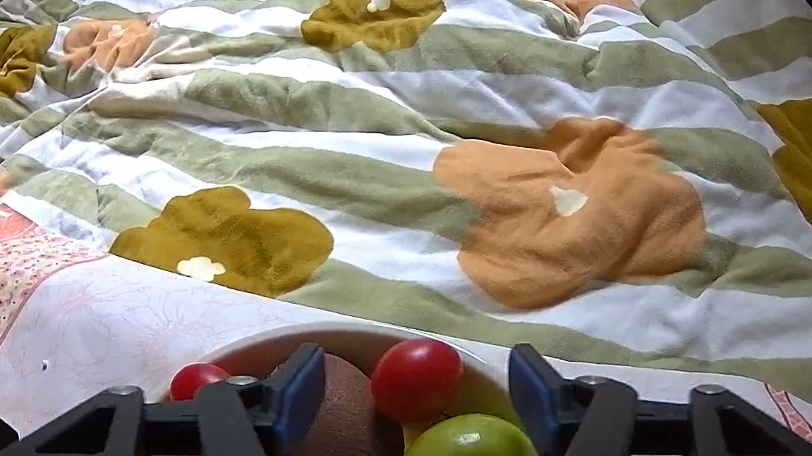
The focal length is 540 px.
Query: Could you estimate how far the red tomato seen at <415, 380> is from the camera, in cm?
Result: 18.3 cm
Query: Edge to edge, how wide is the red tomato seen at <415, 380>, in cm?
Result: 3.1 cm
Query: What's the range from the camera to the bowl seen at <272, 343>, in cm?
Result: 21.8 cm
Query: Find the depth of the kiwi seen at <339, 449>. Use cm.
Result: 18.1 cm
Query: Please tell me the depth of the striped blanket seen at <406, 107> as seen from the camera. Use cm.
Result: 66.8 cm
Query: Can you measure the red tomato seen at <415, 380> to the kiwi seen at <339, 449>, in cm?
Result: 3.8 cm
